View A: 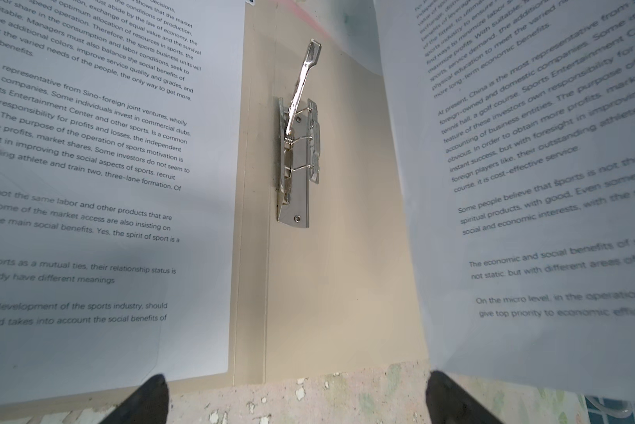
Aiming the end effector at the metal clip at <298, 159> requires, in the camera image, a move up.
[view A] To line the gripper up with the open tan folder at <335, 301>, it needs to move 1.4 in to the right.
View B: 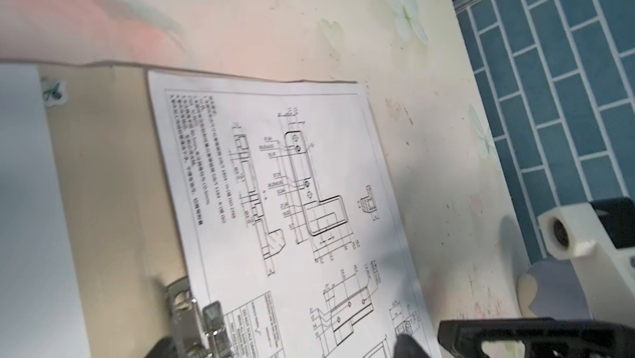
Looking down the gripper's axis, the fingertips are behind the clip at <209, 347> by 2.1 in.
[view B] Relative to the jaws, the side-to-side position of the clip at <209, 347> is 1.4 in to the left.
